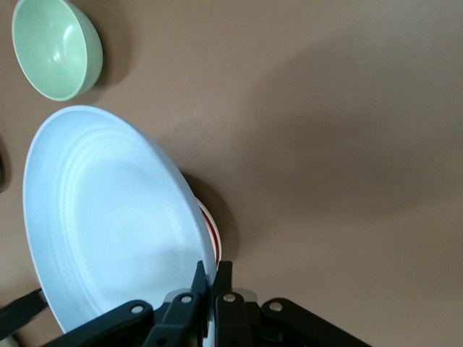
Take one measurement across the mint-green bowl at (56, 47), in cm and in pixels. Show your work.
Actual size ≈ 12.5 cm
Edges: (14, 50), (103, 50)
Size in the image = 103 - 14 = 89 px
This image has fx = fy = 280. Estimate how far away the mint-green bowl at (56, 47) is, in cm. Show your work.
Depth = focal length · actual size / size in the image = 280 · 12.5 / 89 = 39.3 cm
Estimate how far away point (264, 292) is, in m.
0.417
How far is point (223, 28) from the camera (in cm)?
32.5
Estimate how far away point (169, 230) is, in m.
0.184
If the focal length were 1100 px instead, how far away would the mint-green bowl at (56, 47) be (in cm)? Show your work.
Depth = focal length · actual size / size in the image = 1100 · 12.5 / 89 = 154.5 cm
